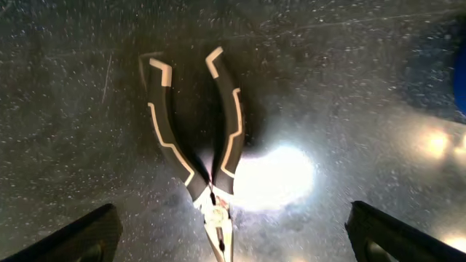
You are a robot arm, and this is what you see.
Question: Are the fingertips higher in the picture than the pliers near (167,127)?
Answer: No.

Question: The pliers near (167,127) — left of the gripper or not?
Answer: Yes

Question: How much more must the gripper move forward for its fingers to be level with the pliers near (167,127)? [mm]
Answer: 55 millimeters from the fingertips.

